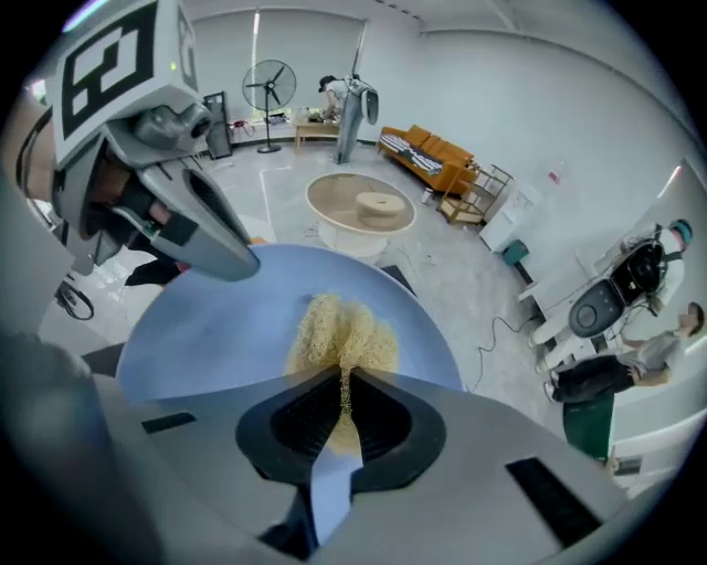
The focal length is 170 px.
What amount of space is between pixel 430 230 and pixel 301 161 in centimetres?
184.7

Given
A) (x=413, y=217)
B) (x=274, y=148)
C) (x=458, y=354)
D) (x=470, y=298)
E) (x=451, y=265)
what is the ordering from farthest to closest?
(x=274, y=148)
(x=451, y=265)
(x=470, y=298)
(x=458, y=354)
(x=413, y=217)

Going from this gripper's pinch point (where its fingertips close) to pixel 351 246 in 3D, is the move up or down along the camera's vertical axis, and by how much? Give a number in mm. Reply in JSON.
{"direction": "up", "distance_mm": 246}

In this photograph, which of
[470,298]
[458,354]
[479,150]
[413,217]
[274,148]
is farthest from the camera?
[274,148]

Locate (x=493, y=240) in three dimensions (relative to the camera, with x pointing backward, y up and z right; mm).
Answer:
(-1505, 492, 1560)

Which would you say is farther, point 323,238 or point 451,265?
point 451,265

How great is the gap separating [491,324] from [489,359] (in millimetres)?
276

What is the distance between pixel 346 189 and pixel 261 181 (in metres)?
1.171

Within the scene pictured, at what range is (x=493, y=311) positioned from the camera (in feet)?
3.679

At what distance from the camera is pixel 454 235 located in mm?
1532

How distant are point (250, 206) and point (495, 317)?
2260 millimetres

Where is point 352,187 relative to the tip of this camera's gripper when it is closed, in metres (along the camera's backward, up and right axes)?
(-0.884, 0.681, 0.009)

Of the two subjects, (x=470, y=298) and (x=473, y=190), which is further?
(x=473, y=190)

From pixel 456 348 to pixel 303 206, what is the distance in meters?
1.590

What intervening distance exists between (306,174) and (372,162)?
3.690 feet

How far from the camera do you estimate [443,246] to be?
4.576 feet

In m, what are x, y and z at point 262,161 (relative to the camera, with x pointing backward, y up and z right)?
(-1.780, 1.641, -1.205)

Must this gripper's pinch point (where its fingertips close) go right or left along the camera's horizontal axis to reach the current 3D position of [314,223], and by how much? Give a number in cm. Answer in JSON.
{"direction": "left", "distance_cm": 29.6}

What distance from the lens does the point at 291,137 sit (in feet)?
7.554

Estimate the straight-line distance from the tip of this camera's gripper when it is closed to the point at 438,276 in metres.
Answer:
1.270

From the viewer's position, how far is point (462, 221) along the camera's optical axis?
1.652 meters

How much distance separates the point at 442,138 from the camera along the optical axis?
1.750m

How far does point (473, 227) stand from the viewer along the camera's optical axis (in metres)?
1.730

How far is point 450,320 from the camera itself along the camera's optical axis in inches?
39.70

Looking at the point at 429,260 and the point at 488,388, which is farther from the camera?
the point at 429,260

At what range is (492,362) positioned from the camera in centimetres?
89.4

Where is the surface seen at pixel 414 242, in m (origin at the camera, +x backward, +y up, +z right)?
(-1.341, 0.355, 0.524)
